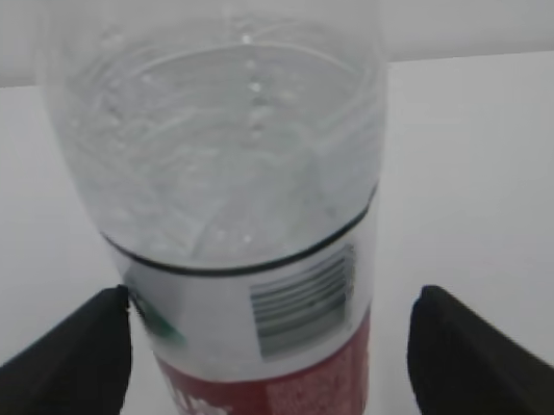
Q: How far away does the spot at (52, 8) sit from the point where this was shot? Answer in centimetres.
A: 38.2
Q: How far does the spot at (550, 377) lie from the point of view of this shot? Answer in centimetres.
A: 7.9
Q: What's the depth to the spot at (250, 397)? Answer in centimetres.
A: 11.5
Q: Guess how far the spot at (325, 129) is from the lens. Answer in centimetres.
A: 33.2
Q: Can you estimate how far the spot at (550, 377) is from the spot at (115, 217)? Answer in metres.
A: 0.232
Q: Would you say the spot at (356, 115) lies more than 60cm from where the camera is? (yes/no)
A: No.
